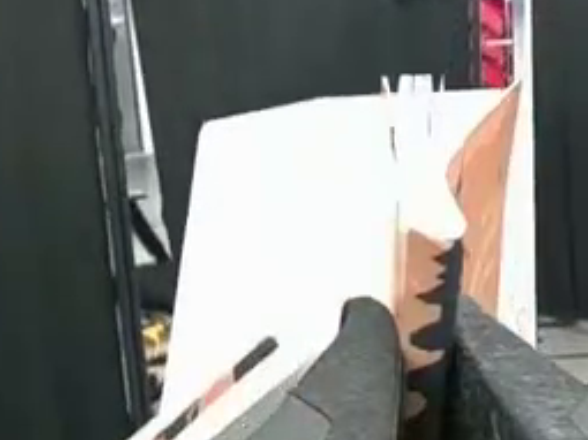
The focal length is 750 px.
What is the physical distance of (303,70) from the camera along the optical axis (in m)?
1.39

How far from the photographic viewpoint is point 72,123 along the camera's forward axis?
120.5 cm

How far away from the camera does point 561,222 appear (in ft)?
8.72

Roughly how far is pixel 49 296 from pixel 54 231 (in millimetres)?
103

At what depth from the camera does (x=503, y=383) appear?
0.245ft

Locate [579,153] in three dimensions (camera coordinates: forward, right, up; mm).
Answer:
(2549, 1004, 234)

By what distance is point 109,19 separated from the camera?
1.22 m

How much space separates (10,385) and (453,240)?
3.986 ft

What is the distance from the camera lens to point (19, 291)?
1180mm

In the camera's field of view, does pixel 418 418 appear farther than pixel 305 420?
Yes

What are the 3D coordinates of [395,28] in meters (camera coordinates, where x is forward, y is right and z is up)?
(1.478, 0.205, 0.385)

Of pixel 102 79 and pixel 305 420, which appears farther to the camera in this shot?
pixel 102 79

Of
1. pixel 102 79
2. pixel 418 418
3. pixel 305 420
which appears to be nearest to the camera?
pixel 305 420

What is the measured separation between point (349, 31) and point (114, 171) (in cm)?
52.5

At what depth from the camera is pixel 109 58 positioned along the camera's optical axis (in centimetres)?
122.3

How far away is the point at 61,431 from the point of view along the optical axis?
1.24 meters

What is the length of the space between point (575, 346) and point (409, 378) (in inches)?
109.68

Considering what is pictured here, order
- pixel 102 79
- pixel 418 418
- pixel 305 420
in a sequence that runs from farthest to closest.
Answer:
1. pixel 102 79
2. pixel 418 418
3. pixel 305 420

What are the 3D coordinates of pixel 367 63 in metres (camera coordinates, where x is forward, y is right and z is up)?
(1.459, 0.147, 0.310)

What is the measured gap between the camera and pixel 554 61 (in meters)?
2.52

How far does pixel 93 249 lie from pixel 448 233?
1.21 m

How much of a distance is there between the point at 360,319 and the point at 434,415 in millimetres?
15
